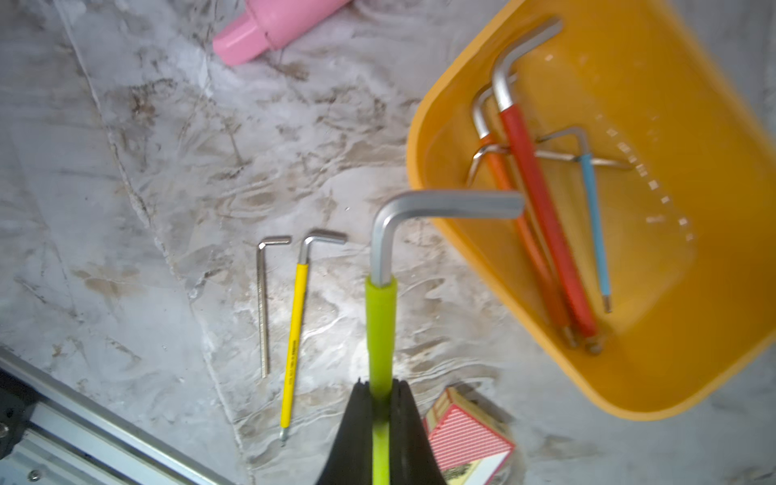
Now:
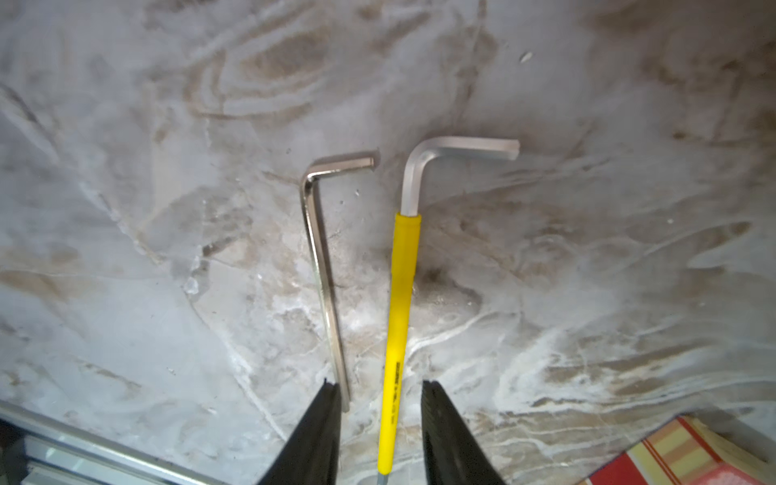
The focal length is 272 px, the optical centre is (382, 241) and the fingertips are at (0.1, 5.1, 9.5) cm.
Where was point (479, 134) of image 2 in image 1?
[332, 234]
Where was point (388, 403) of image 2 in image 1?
[288, 369]
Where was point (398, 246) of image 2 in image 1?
[297, 277]
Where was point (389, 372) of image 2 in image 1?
[290, 347]
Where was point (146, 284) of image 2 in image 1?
[169, 291]
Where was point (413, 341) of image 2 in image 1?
[305, 332]
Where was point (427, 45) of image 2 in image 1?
[312, 201]
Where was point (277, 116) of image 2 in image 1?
[252, 219]
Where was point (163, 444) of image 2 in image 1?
[139, 410]
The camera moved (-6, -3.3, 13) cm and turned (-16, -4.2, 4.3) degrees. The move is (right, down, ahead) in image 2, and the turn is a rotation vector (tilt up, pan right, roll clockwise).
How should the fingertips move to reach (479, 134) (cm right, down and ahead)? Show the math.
Match in image 1: (332, 234)
Lens distortion: small
Without the rotation = (332, 234) rotated by (16, 4.2, -4.3) degrees = (347, 159)
Shift in x = 347 - 479 = -132 px
Pixels from centre = 347 - 382 = -35 px
Depth = (focal length · move right - pixels from centre · move ahead) / shift = (272 · (-6) - (-35) · 13) / (-132) = (-1632 - (-455)) / (-132) = -1177 / (-132) = 8.9 cm
Right of the camera ≈ 3.2 cm
Down from the camera ≈ -3.3 cm
From the fingertips = (right, down, depth) - fingertips = (3.2, -3.3, 8.9) - (0.1, 5.1, 9.5) = (3.1, -8.4, -0.6) cm
Between the fingers? no
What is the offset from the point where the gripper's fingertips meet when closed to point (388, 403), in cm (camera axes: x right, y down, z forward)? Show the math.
Match in image 1: (288, 369)
Lens distortion: small
Without the rotation = (288, 369) rotated by (16, 4.2, -4.3) degrees = (323, 289)
Shift in y = 289 - 403 = -114 px
Pixels from centre = 289 - 241 = 48 px
Depth = (focal length · move down - pixels from centre · move ahead) / shift = (272 · (-3.3) - 48 · 13) / (-114) = (-897.6 - 624) / (-114) = -1521.6 / (-114) = 13.3 cm
Right of the camera ≈ 0.3 cm
Down from the camera ≈ 7.4 cm
From the fingertips = (right, down, depth) - fingertips = (0.3, 7.4, 13.3) - (0.1, 5.1, 9.5) = (0.2, 2.3, 3.8) cm
Between the fingers? no
